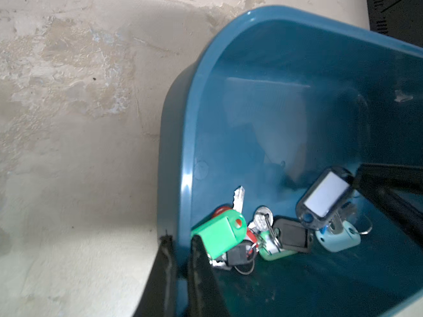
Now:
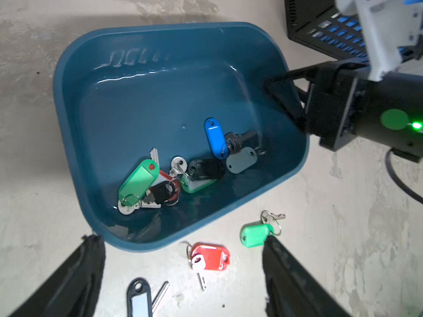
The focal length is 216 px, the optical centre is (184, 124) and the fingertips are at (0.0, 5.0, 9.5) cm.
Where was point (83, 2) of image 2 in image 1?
[151, 6]
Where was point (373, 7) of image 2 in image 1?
out of view
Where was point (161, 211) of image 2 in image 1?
[229, 276]
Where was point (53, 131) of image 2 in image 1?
[102, 149]
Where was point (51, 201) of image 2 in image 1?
[88, 239]
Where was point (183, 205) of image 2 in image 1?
[257, 276]
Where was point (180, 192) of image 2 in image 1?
[256, 257]
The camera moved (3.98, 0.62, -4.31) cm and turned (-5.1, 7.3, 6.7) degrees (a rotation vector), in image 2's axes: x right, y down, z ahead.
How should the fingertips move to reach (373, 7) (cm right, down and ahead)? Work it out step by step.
Match in image 1: out of view, so can't triangulate
Depth ≈ 16.4 cm
Right of the camera ≈ 14.4 cm
Down from the camera ≈ -8.3 cm
Offset = (right, down, depth) - fingertips = (14.4, -8.3, 16.4) - (0.0, 5.0, 9.5) = (14.4, -13.3, 6.9) cm
Is that point where the fingertips would close? no
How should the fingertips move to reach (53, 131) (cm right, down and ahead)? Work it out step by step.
Match in image 1: (102, 149)
Lens distortion: small
With the camera's turn undone = (102, 149) rotated by (5.1, -7.3, -6.7) degrees = (72, 142)
Disparity in x = 72 - 53 = 19 px
Pixels from centre = 72 - 184 = -112 px
Depth = (focal length × move right - pixels from centre × move ahead) / disparity = (216 × 3.98 - (-112) × (-4.31)) / 19 = (859.68 - 482.72) / 19 = 376.96 / 19 = 19.8 cm
Right of the camera = (x - centre x) × depth / focal length = (53 - 184) × 19.8 / 216 = -12.0 cm
Down from the camera = (y - centre y) × depth / focal length = (131 - 124) × 19.8 / 216 = 0.6 cm
Offset = (right, down, depth) - fingertips = (-12.0, 0.6, 19.8) - (0.0, 5.0, 9.5) = (-12.0, -4.4, 10.3) cm
Is that point where the fingertips would close? no
